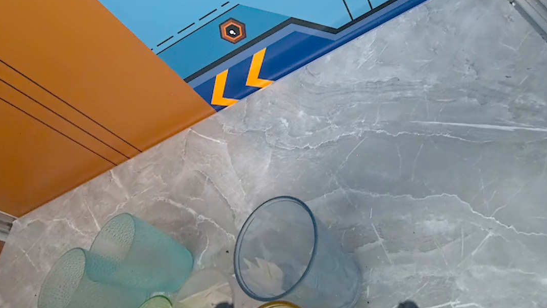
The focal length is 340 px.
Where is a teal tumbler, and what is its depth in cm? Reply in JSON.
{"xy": [136, 257], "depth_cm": 42.0}
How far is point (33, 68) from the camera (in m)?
0.573
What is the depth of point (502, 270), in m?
0.332
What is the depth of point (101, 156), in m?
0.743
